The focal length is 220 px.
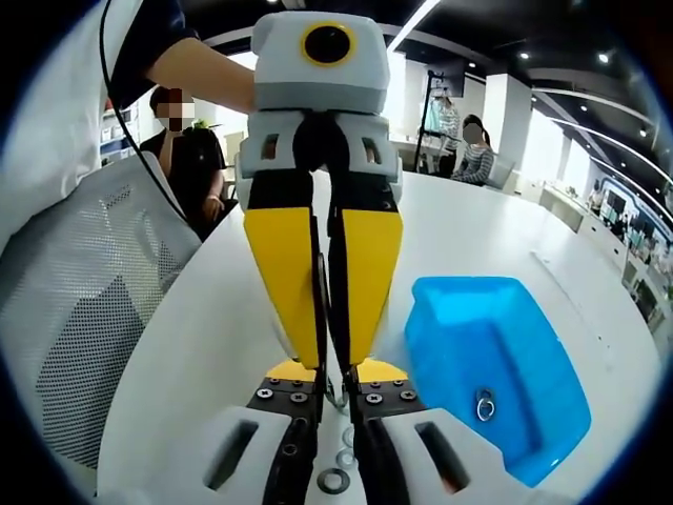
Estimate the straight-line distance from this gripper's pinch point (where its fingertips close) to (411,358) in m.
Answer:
0.06

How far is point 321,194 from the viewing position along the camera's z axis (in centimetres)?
43.9

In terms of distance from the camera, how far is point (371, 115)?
0.369 feet

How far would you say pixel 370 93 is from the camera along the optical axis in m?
0.10

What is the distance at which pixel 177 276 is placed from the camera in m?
0.23

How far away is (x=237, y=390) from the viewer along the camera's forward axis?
12.4cm

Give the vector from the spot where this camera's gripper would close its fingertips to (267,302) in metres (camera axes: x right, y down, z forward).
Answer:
(-0.070, -0.020, 0.072)

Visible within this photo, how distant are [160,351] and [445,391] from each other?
0.22m

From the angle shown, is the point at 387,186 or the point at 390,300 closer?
the point at 387,186

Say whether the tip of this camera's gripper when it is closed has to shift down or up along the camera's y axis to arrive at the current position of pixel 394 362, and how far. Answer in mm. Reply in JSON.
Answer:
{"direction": "down", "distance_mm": 19}

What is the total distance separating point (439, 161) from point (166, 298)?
8.069 ft

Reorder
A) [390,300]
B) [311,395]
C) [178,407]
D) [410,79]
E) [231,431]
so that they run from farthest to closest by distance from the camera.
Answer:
[410,79] → [390,300] → [178,407] → [311,395] → [231,431]

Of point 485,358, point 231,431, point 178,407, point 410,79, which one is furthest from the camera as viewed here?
point 410,79

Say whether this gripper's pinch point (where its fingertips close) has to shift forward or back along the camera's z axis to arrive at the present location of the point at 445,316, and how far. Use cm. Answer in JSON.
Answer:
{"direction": "forward", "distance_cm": 4.8}

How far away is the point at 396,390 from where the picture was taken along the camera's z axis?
0.07m

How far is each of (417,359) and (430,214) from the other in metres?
0.33

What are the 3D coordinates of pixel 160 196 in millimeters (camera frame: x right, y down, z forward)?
(-225, -78, 206)

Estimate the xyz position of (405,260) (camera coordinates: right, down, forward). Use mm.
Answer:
(83, 3, 269)

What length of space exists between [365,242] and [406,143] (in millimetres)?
2231

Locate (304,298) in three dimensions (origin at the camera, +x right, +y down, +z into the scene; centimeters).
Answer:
(-0.9, 1.0, 5.7)

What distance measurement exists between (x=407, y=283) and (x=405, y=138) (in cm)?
248.2

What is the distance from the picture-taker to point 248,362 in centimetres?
14.5

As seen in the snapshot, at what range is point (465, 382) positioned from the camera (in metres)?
0.14

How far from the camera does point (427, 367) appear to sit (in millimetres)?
126

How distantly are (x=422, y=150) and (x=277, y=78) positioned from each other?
223.2cm

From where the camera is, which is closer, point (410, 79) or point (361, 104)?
point (361, 104)

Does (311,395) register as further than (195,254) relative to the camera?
No
